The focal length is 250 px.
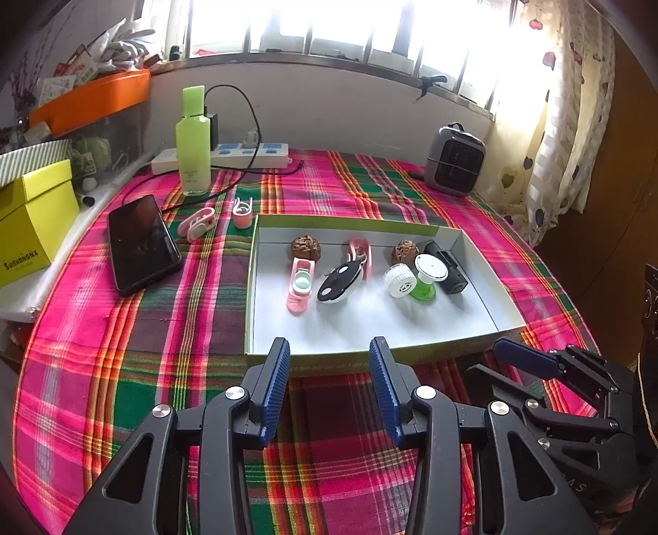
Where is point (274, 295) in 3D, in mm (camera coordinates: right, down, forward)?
(-45, 13, 209)

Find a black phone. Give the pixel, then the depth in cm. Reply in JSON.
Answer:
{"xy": [142, 243], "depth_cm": 21.2}

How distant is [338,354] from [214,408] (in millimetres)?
86

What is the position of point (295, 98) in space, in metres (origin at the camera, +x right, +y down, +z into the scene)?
(-0.075, -0.414, 0.468)

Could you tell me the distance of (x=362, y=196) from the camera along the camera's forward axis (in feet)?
1.194

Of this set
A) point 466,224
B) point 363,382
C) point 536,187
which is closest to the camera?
point 363,382

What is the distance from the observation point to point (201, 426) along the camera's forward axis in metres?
0.065

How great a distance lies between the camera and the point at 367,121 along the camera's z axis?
53.4 centimetres

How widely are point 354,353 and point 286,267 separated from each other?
117mm

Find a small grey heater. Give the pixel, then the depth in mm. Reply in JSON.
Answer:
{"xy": [454, 161], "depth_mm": 399}

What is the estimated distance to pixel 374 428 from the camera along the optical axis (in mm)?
147

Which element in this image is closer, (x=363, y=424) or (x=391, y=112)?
(x=363, y=424)

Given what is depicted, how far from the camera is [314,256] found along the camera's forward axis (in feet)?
0.739

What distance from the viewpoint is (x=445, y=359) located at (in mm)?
189

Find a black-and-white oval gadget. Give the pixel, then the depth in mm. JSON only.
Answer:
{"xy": [339, 283], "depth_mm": 196}

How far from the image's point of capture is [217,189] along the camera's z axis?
12.98 inches

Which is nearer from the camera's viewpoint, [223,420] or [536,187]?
[223,420]

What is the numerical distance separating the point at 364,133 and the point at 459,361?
57.0 cm

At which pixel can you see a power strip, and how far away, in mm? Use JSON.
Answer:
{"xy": [246, 154], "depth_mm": 370}

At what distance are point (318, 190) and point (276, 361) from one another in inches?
12.13

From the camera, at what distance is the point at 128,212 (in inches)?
9.42

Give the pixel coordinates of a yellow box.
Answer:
[32,217]

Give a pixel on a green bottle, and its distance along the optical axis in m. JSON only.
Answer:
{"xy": [193, 139], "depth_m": 0.252}
